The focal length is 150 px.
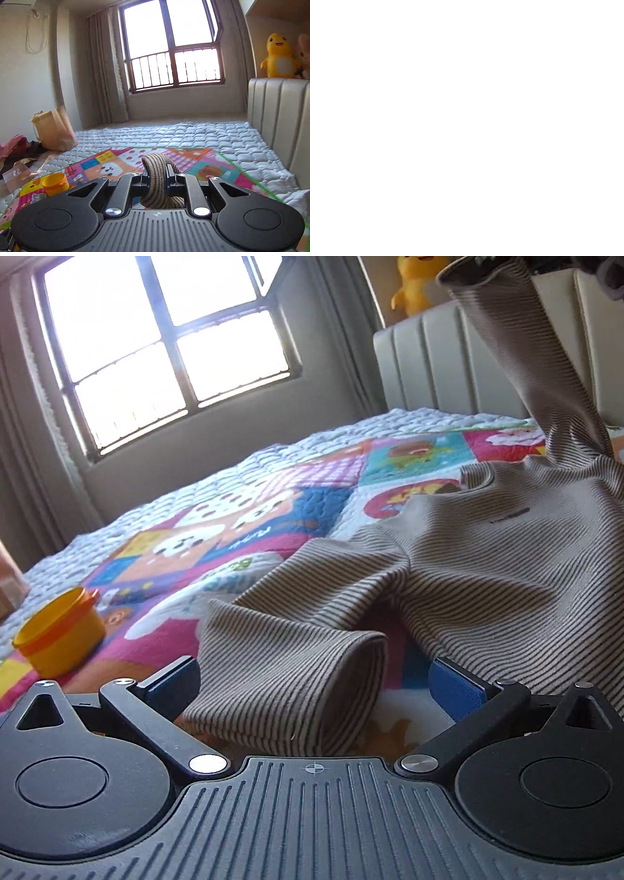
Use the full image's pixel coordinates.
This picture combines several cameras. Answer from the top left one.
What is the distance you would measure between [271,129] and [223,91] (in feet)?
4.375

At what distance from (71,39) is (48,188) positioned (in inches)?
86.06

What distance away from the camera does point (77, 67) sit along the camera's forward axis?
193.3 centimetres

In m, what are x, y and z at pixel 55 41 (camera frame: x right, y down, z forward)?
(-1.330, -1.141, 1.439)

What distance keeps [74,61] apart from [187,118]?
5.998 ft

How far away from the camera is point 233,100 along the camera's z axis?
176.0cm

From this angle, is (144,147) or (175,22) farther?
(175,22)

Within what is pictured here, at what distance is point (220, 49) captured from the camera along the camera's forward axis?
1638mm

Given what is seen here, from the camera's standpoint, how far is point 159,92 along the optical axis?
2079 mm

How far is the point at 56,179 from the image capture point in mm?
515

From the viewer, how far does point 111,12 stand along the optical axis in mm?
1861

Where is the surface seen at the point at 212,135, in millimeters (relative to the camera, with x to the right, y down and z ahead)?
(346, 55, 856)

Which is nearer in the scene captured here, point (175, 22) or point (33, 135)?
point (33, 135)

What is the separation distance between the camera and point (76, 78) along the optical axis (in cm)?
192.3

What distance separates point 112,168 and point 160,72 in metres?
1.760

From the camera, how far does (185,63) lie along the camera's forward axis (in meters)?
1.943

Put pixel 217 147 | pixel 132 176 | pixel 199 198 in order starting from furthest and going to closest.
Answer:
pixel 217 147
pixel 132 176
pixel 199 198

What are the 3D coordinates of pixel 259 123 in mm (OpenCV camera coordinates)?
(627, -25, 741)

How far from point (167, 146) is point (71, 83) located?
1706 millimetres

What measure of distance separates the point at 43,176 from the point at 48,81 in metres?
1.397

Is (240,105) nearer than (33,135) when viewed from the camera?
No

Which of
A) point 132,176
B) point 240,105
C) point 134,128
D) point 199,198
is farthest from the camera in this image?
point 240,105

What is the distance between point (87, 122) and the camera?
85.11 inches
